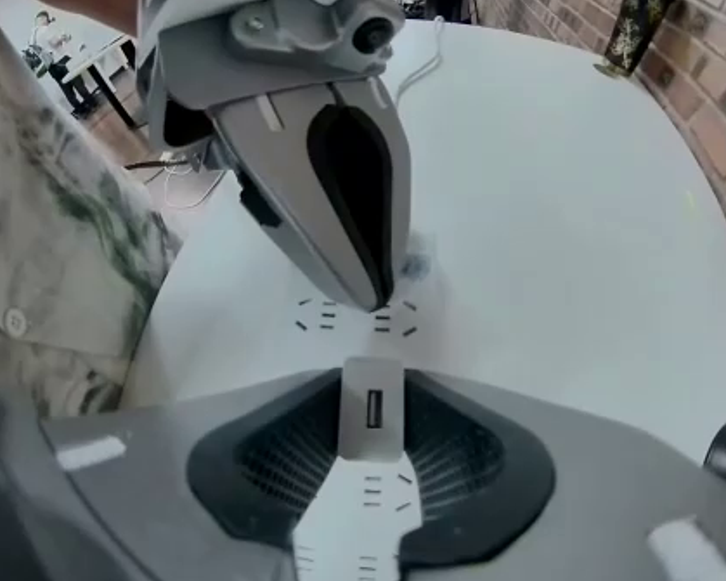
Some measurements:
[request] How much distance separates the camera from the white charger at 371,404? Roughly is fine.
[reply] around 8 cm
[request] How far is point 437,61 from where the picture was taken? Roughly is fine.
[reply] around 28 cm
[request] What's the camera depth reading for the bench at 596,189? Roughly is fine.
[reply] around 18 cm
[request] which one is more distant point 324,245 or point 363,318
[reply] point 363,318
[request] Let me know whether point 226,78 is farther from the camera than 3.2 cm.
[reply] yes
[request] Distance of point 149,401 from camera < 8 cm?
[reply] no
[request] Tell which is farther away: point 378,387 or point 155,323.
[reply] point 155,323
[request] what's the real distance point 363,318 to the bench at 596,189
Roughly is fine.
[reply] around 24 cm
